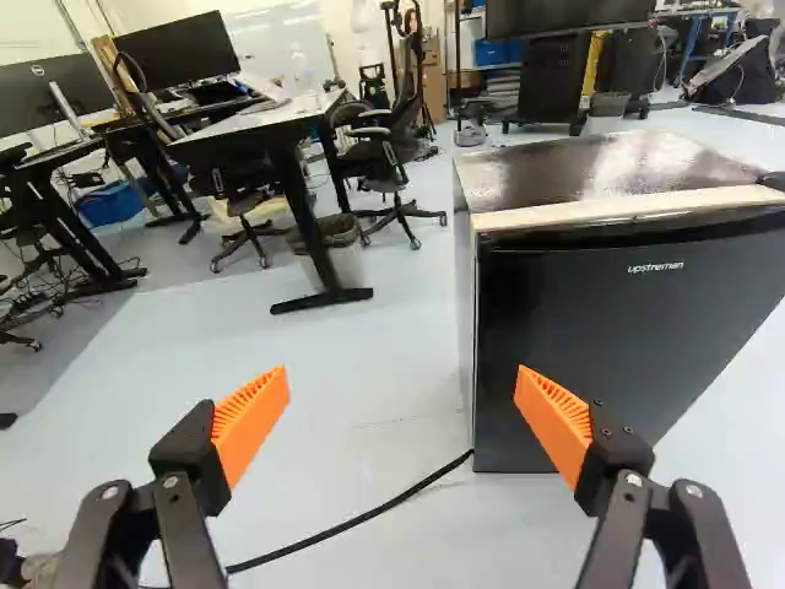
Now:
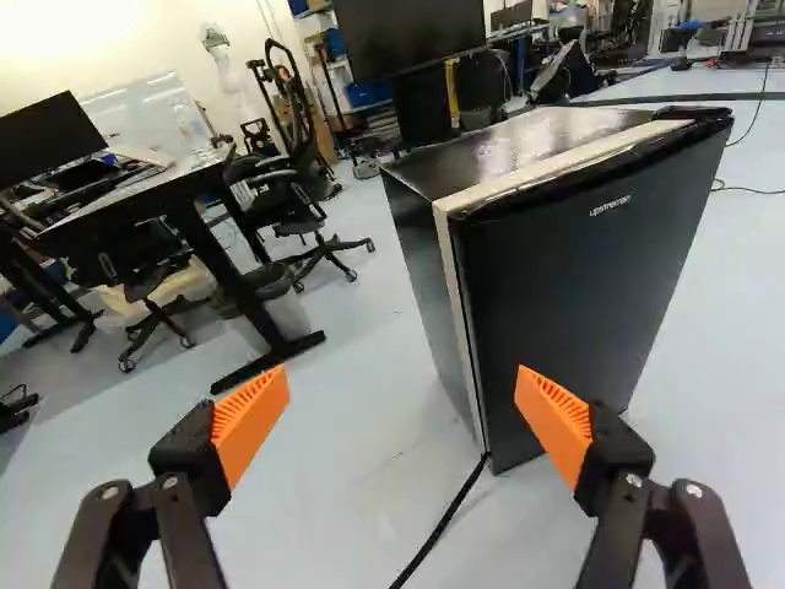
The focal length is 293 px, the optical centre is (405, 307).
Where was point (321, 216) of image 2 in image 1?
[403, 180]
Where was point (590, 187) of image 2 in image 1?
[635, 243]
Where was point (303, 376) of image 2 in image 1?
[342, 325]
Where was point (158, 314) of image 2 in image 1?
[249, 232]
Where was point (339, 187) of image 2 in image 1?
[435, 149]
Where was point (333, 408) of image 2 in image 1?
[358, 359]
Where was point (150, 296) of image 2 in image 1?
[246, 215]
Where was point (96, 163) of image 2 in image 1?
[227, 85]
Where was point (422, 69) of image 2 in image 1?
[565, 35]
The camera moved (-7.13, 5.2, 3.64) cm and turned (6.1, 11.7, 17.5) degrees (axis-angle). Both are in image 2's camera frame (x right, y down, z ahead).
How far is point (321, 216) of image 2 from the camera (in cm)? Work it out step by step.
Match in image 1: (403, 180)
Lens distortion: small
Without the rotation = (403, 180) rotated by (-6.1, -11.7, -17.5) degrees = (311, 227)
Disparity in y = 227 - 216 = 11 px
Pixels from centre = 227 - 307 = -80 px
Depth = (focal length * move down - pixels from centre * move ahead) / disparity = (293 * 5.2 - (-80) * 3.64) / 11 = (1523.6 - (-291.2)) / 11 = 1814.8 / 11 = 165.0 cm
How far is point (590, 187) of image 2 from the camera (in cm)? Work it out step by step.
Match in image 1: (635, 243)
Lens distortion: small
Without the rotation = (635, 243) rotated by (-6.1, -11.7, -17.5) degrees = (527, 232)
Disparity in x = 527 - 590 = -63 px
Pixels from centre = 527 - 405 = 122 px
Depth = (focal length * move right - pixels from centre * move ahead) / disparity = (293 * (-7.13) - 122 * 3.64) / (-63) = (-2089.09 - 444.08) / (-63) = -2533.17 / (-63) = 40.2 cm
